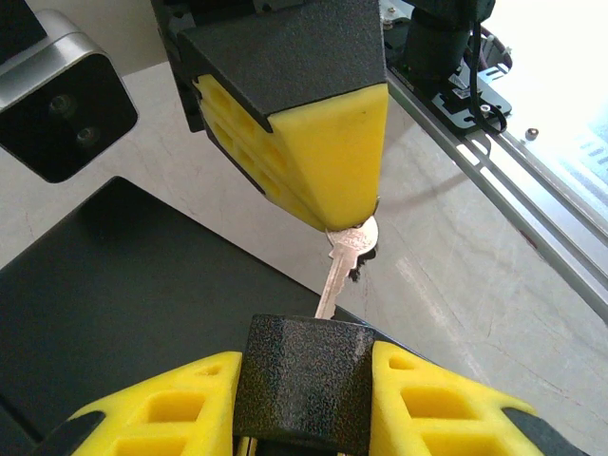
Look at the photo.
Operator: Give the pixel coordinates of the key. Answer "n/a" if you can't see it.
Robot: (338, 268)
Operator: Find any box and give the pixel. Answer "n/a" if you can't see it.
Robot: (114, 294)
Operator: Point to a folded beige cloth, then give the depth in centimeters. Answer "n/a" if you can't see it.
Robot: n/a
